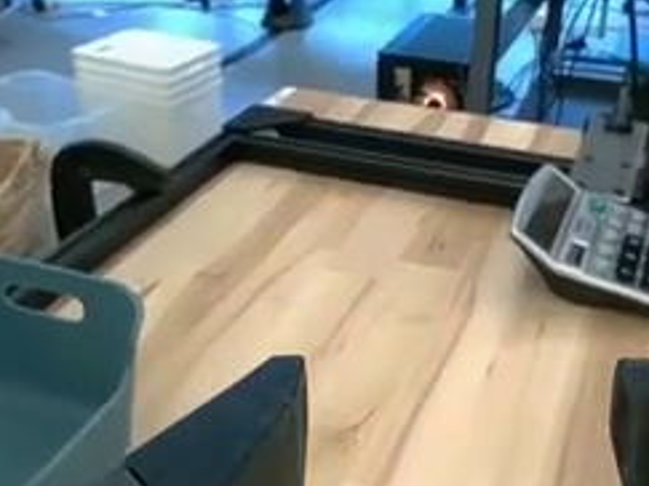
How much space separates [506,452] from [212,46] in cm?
257.3

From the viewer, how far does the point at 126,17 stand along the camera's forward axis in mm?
4274

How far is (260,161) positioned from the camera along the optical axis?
74.1 centimetres

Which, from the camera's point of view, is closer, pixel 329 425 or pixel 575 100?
pixel 329 425

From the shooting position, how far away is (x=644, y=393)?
0.093 m

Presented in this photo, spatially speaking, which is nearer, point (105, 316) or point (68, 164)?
point (105, 316)

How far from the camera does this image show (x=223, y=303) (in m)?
0.553

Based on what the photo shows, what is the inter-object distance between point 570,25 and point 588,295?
9.743 feet

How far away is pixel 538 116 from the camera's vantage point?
281.1 centimetres

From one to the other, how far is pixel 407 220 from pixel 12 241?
5.661 ft

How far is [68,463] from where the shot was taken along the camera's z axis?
1.206ft

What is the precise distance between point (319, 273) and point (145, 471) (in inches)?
19.94

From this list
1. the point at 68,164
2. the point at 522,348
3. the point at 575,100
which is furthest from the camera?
the point at 575,100

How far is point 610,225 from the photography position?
23.11 inches

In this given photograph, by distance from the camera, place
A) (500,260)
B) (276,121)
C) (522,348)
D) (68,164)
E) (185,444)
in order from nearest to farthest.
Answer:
1. (185,444)
2. (522,348)
3. (500,260)
4. (68,164)
5. (276,121)

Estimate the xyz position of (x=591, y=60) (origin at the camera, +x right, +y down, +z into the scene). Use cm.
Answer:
(99.8, -68.2, 316.5)

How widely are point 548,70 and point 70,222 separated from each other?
8.279 ft

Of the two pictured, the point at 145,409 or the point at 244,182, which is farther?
the point at 244,182

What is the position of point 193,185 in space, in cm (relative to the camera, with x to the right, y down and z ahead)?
(-10.1, -4.5, 69.2)

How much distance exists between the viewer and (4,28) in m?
4.206

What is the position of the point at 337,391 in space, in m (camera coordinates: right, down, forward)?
(0.008, 0.081, 0.475)

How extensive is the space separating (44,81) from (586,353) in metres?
2.725

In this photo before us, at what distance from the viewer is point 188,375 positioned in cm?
48.9
